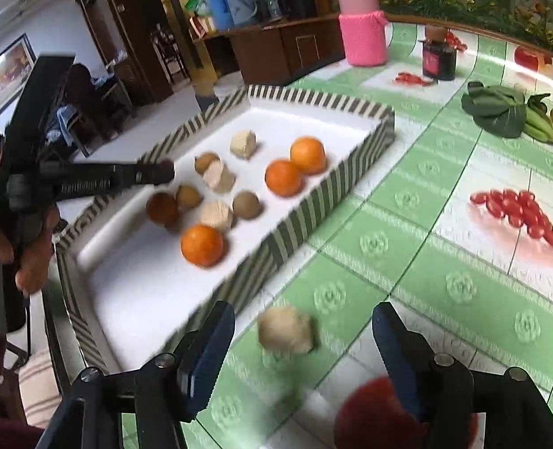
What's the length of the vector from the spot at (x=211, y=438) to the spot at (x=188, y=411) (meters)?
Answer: 0.095
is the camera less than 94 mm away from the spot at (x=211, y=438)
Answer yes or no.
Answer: No.
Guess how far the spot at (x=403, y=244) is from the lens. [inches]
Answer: 7.0
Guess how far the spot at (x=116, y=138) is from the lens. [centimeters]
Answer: 289.7
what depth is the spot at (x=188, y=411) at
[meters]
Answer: 0.063
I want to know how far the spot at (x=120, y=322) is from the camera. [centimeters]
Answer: 19.1
